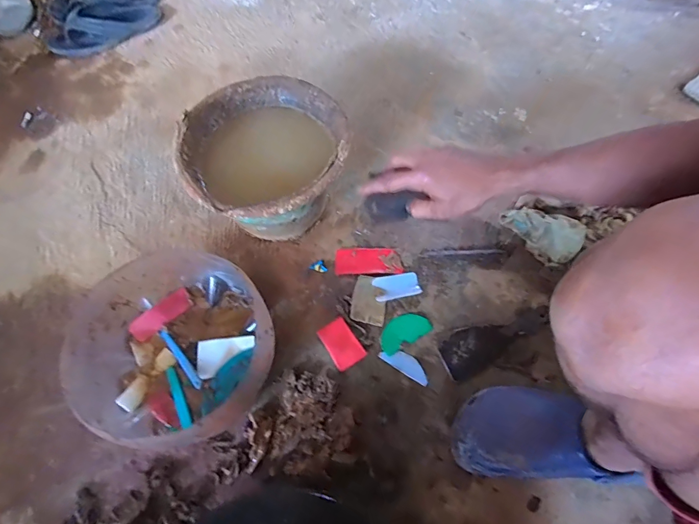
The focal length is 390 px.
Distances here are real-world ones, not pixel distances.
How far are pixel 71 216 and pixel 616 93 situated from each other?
1.090m

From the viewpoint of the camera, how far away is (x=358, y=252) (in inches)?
26.01

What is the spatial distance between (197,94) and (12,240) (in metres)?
0.442

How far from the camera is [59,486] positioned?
50.5 centimetres

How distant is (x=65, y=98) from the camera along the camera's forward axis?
0.839 meters

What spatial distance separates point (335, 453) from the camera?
50.5 cm

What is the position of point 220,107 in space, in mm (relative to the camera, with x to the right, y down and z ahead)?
(-205, -246, 622)

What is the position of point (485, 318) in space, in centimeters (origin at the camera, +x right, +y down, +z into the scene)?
(21.2, 8.8, 61.1)

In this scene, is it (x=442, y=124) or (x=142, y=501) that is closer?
(x=142, y=501)

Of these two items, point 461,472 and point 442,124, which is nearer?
point 461,472

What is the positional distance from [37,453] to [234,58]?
0.821 metres

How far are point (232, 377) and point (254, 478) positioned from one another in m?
0.131

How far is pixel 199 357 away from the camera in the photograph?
22.23 inches

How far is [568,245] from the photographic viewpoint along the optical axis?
581mm

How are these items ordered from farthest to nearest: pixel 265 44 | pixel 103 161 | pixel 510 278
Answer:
1. pixel 265 44
2. pixel 103 161
3. pixel 510 278

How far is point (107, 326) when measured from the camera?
55.0cm

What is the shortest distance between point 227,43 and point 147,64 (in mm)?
188

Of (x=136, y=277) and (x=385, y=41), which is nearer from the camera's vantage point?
(x=136, y=277)

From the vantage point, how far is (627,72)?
86.1cm

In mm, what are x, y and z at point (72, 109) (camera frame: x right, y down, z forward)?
(-589, -323, 827)

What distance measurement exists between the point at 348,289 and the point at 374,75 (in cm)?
50.9

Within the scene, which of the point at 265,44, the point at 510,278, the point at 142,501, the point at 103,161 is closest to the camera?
the point at 142,501

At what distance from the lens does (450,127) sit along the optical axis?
2.611 ft
